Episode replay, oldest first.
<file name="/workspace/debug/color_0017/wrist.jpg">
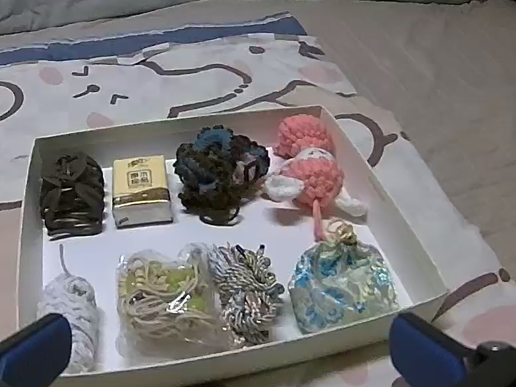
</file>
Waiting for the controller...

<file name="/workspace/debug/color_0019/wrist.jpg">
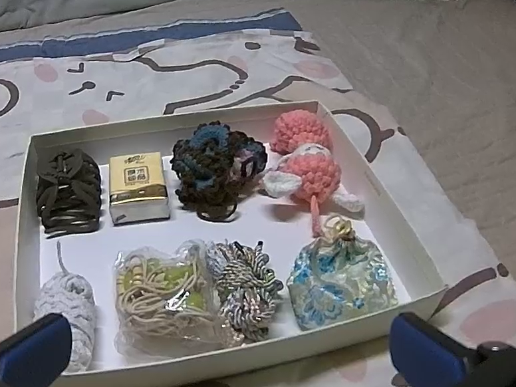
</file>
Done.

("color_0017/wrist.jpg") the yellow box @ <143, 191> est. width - 5.3 cm
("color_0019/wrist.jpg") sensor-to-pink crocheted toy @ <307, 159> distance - 46.2 cm
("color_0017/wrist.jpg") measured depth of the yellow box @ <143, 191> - 45.8 cm
